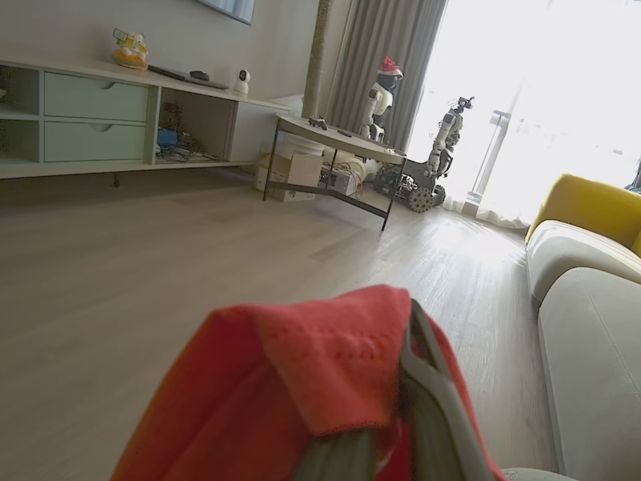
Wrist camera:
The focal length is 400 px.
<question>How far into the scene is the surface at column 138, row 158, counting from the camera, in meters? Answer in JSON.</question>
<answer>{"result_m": 1.84}</answer>
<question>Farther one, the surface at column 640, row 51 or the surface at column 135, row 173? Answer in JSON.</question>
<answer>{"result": "surface at column 640, row 51"}</answer>
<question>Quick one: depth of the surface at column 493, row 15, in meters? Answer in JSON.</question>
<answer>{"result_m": 3.36}</answer>
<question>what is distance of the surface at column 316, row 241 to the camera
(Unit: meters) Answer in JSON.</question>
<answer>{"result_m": 1.99}</answer>
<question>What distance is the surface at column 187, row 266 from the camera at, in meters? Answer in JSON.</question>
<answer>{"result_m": 1.46}</answer>
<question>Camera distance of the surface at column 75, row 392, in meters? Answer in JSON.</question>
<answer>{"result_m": 0.86}</answer>
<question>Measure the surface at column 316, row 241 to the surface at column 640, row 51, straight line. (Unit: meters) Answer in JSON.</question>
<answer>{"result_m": 3.17}</answer>
